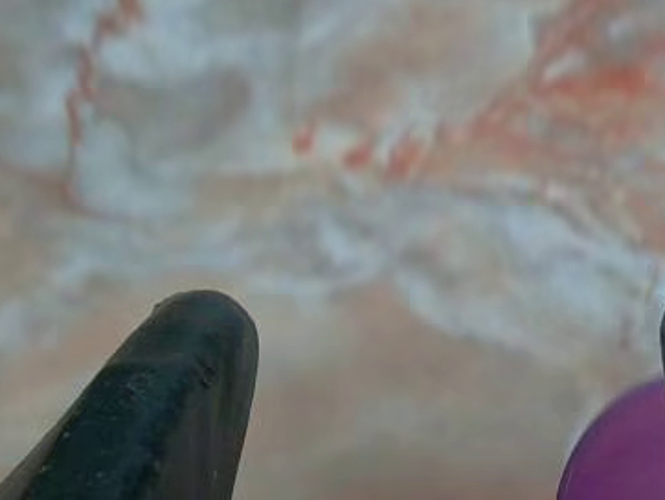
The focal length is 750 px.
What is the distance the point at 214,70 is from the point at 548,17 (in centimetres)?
16.4

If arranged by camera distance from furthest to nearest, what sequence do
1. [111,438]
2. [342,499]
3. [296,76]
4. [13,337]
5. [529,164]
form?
[296,76]
[529,164]
[13,337]
[342,499]
[111,438]

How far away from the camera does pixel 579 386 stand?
0.218 m

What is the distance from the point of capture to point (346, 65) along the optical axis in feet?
1.123

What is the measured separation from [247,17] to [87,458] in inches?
13.18

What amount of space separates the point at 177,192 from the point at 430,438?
13.8 cm

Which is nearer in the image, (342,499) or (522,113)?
(342,499)

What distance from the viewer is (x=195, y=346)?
86 millimetres

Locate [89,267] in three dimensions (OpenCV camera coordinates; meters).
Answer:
(-0.082, 0.007, 0.263)

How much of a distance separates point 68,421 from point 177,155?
23.9cm

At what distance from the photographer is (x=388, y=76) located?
0.336 meters

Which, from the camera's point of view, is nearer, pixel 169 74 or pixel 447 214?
pixel 447 214

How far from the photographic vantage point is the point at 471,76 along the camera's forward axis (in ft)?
1.096

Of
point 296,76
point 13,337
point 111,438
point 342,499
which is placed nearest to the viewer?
point 111,438

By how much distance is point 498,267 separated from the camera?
0.253m

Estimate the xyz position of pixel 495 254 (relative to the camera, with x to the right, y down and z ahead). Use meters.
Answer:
(0.056, 0.002, 0.257)

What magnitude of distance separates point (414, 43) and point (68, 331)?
0.205 meters

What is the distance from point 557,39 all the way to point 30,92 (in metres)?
0.238

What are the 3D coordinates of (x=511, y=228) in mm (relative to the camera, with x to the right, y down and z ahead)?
(64, -7, 266)

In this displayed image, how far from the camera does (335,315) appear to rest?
24.2 centimetres

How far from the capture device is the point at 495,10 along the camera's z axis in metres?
0.374

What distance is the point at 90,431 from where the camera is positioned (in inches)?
2.74

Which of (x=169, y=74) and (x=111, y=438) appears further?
(x=169, y=74)
